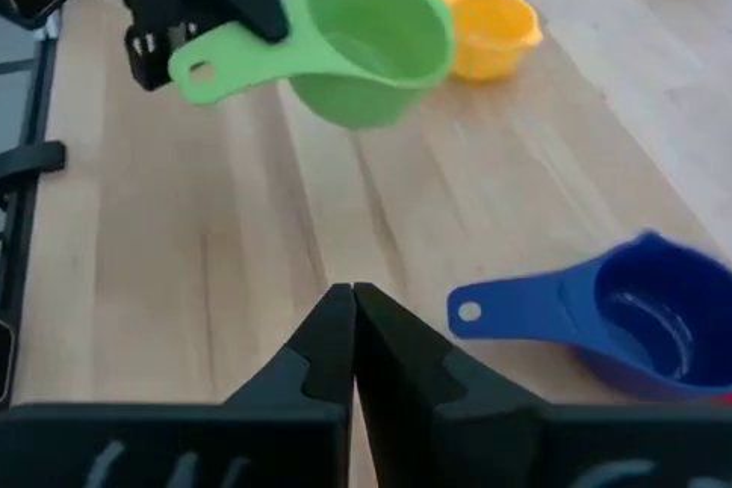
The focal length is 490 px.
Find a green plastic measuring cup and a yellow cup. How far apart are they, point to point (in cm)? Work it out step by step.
Green plastic measuring cup: at (365, 2), depth ≈ 22.9 cm
Yellow cup: at (496, 18), depth ≈ 36.0 cm
Difference in the image plane ≈ 12.3 cm
Depth difference = 36.0 - 22.9 = 13.1 cm
Straight-line distance = √(difference in the image plane² + depth difference²) = √(12.3² + 13.1²) = 18.0 cm
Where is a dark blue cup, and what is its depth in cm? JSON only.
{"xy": [670, 328], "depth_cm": 24.7}
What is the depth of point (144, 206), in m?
0.32
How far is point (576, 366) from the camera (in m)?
0.25
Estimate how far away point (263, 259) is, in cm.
29.6
